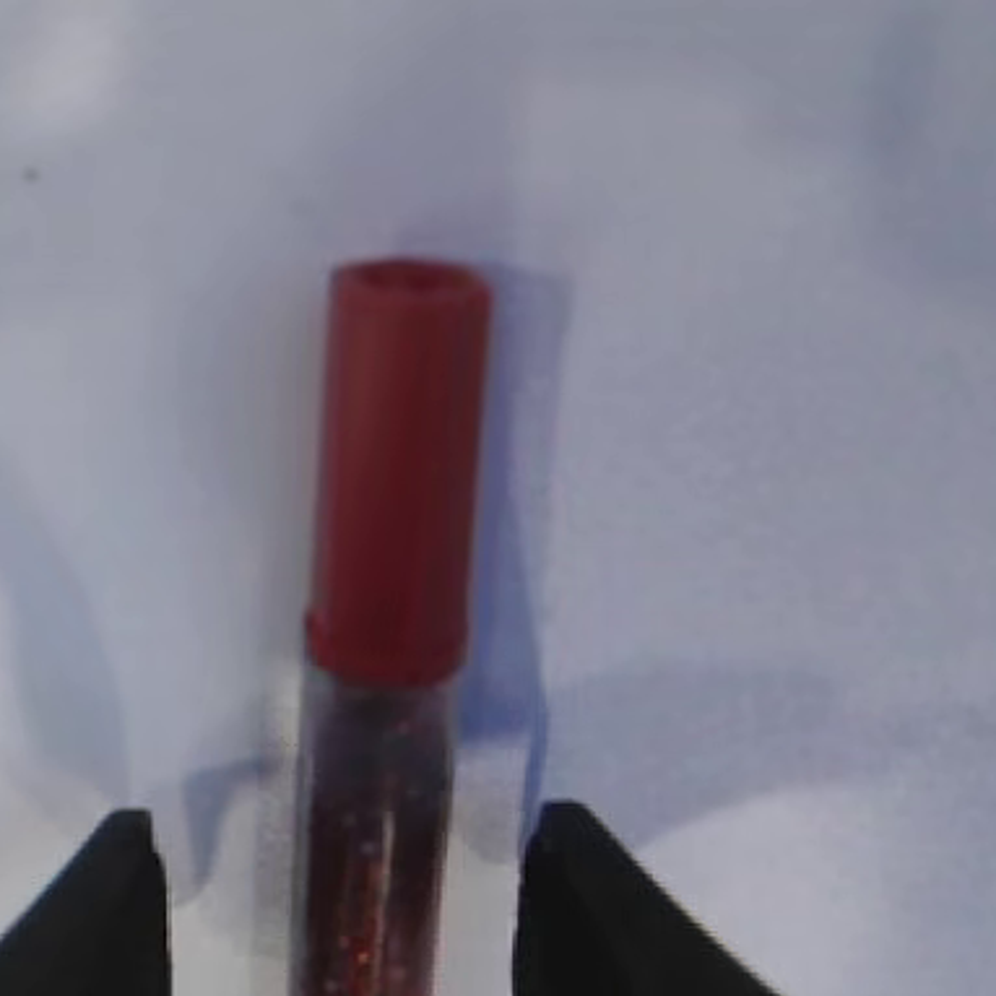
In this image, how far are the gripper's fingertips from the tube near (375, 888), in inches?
0.3 inches
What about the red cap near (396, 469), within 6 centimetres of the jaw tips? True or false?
True
